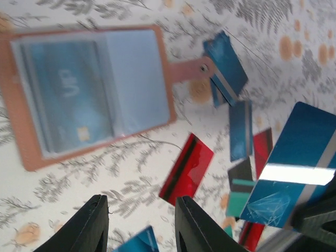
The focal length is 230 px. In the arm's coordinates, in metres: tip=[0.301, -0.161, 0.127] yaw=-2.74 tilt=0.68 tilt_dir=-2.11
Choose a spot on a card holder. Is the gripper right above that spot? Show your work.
Card holder: pixel (3, 63)
Spot straight below the gripper: (69, 160)
Gap right in the image ≈ -0.046 m
Gap up in the image ≈ 0.077 m
Image right, in the arm's axes = (cos(yaw), sin(yaw)) = (cos(-2.74), sin(-2.74)) = (-0.920, -0.391)
Image up, in the arm's axes = (-sin(yaw), cos(yaw)) = (0.391, -0.920)
Move = gap right × image right + gap up × image up = -0.046 × (-0.920, -0.391) + 0.077 × (0.391, -0.920) = (0.072, -0.053) m
Target = tip + move = (0.301, -0.161) + (0.072, -0.053) = (0.373, -0.214) m
Distance to move = √(0.072² + (-0.053)²) = 0.089 m
Lined up (within 0.02 m)? 0.089 ≥ 0.02, so no
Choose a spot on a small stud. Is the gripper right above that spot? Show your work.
Small stud: pixel (203, 67)
Spot straight below the gripper: (69, 160)
Gap right in the image ≈ 0.164 m
Gap up in the image ≈ 0.091 m
Image right, in the arm's axes = (cos(yaw), sin(yaw)) = (cos(-2.74), sin(-2.74)) = (-0.920, -0.391)
Image up, in the arm's axes = (-sin(yaw), cos(yaw)) = (0.391, -0.920)
Move = gap right × image right + gap up × image up = 0.164 × (-0.920, -0.391) + 0.091 × (0.391, -0.920) = (-0.115, -0.148) m
Target = tip + move = (0.301, -0.161) + (-0.115, -0.148) = (0.186, -0.309) m
Distance to move = √((-0.115)² + (-0.148)²) = 0.187 m
Lined up (within 0.02 m)? 0.187 ≥ 0.02, so no
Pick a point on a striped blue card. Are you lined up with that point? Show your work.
Striped blue card: pixel (301, 157)
Spot straight below the gripper: (69, 160)
Gap right in the image ≈ 0.117 m
Gap up in the image ≈ 0.008 m
Image right, in the arm's axes = (cos(yaw), sin(yaw)) = (cos(-2.74), sin(-2.74)) = (-0.920, -0.391)
Image up, in the arm's axes = (-sin(yaw), cos(yaw)) = (0.391, -0.920)
Move = gap right × image right + gap up × image up = 0.117 × (-0.920, -0.391) + 0.008 × (0.391, -0.920) = (-0.105, -0.053) m
Target = tip + move = (0.301, -0.161) + (-0.105, -0.053) = (0.196, -0.214) m
Distance to move = √((-0.105)² + (-0.053)²) = 0.118 m
Lined up (within 0.02 m)? 0.118 ≥ 0.02, so no
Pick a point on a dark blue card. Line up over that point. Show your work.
Dark blue card: pixel (229, 64)
Spot straight below the gripper: (69, 160)
Gap right in the image ≈ 0.217 m
Gap up in the image ≈ 0.101 m
Image right, in the arm's axes = (cos(yaw), sin(yaw)) = (cos(-2.74), sin(-2.74)) = (-0.920, -0.391)
Image up, in the arm's axes = (-sin(yaw), cos(yaw)) = (0.391, -0.920)
Move = gap right × image right + gap up × image up = 0.217 × (-0.920, -0.391) + 0.101 × (0.391, -0.920) = (-0.160, -0.178) m
Target = tip + move = (0.301, -0.161) + (-0.160, -0.178) = (0.141, -0.339) m
Distance to move = √((-0.160)² + (-0.178)²) = 0.239 m
Lined up before the move (within 0.02 m)? 0.239 ≥ 0.02, so no
